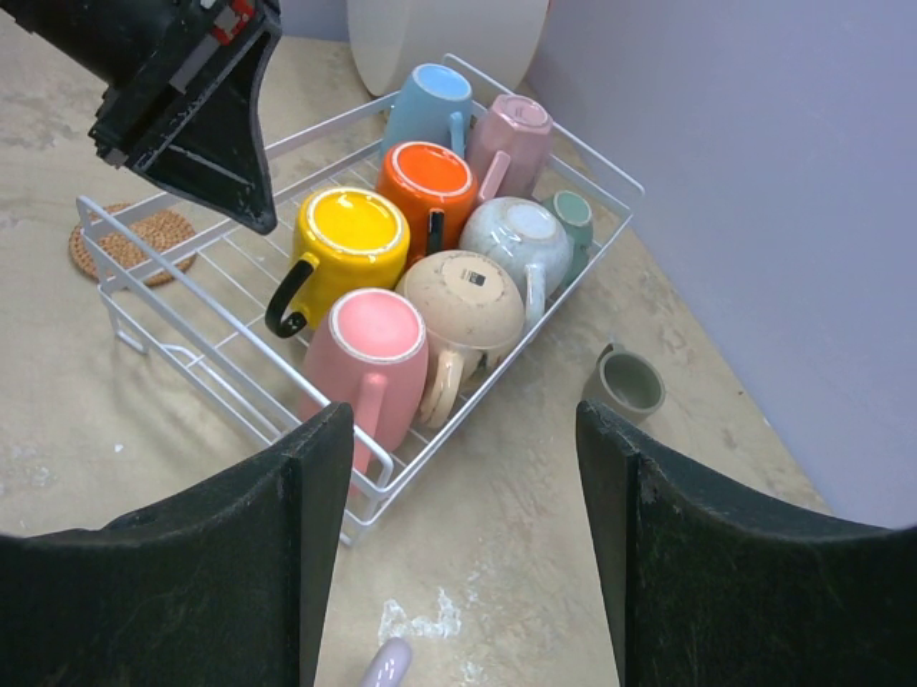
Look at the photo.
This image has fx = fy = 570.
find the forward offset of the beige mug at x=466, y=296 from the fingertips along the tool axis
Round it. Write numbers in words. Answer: Nineteen centimetres
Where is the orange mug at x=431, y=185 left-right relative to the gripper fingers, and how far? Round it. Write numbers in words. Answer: Left by three centimetres
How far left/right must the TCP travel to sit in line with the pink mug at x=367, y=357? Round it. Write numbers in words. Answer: Left by six centimetres
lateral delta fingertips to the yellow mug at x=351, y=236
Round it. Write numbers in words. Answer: Left by eight centimetres
